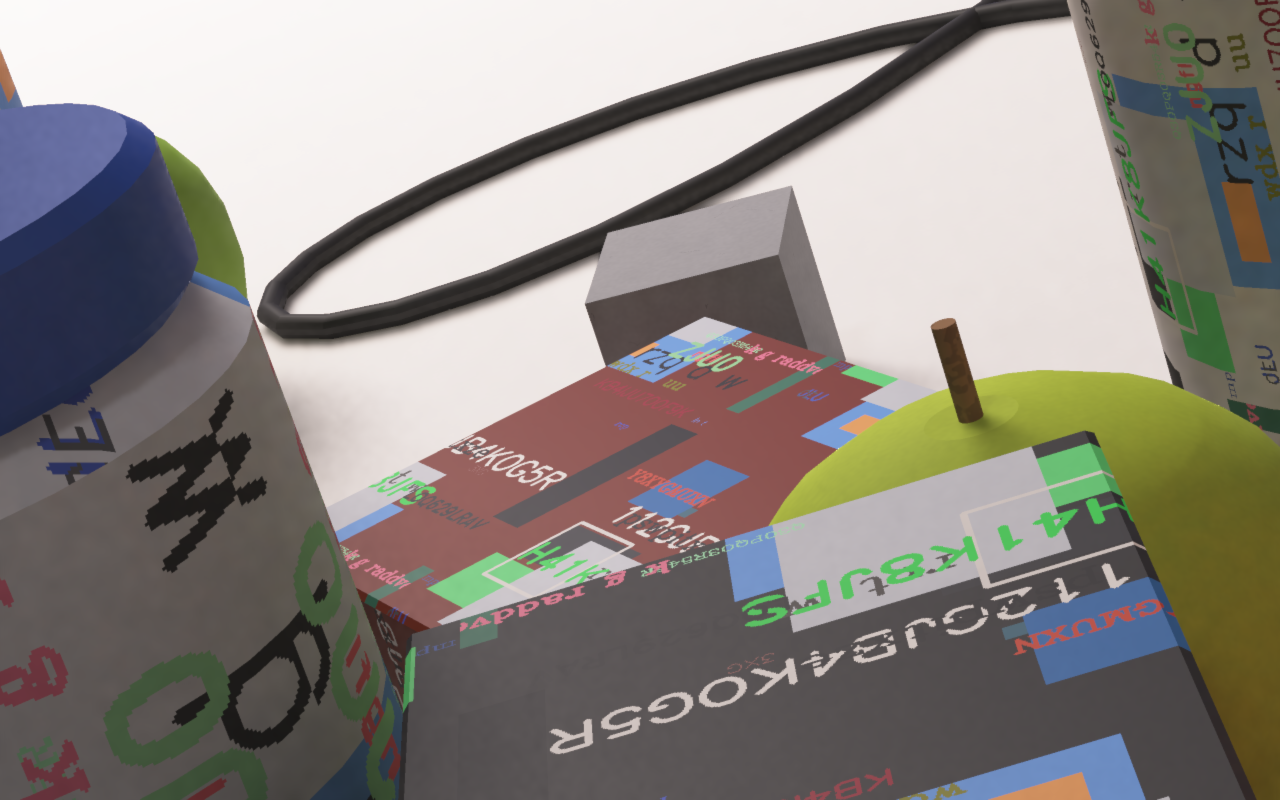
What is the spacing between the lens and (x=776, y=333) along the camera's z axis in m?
0.507

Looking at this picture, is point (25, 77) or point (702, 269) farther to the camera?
point (25, 77)

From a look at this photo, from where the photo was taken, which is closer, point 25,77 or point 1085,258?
point 1085,258

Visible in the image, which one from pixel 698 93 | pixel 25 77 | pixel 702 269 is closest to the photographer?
pixel 702 269

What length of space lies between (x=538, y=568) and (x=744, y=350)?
6.0 cm

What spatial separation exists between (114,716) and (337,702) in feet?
0.084

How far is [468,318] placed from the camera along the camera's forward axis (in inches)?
24.06

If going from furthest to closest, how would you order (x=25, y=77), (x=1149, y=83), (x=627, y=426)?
(x=25, y=77) → (x=627, y=426) → (x=1149, y=83)

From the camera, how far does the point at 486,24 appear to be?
2.608 feet

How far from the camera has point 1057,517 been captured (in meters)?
0.288

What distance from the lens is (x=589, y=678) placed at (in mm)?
288

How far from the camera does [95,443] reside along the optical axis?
0.974 feet

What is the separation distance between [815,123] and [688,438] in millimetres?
200

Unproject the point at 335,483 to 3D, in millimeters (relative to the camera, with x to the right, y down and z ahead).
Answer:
(-48, 13, 557)

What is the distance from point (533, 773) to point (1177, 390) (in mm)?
100

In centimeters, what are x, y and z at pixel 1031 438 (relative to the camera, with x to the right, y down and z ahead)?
(3.7, 0.4, 33.6)

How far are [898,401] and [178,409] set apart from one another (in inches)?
6.15

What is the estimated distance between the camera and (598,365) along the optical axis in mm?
570

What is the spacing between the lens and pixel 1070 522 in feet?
0.941

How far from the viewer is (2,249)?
0.293m

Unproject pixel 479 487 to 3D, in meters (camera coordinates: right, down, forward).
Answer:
(-0.021, 0.011, 0.458)

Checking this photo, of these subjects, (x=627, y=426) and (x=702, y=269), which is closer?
(x=627, y=426)

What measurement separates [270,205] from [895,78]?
0.137 metres
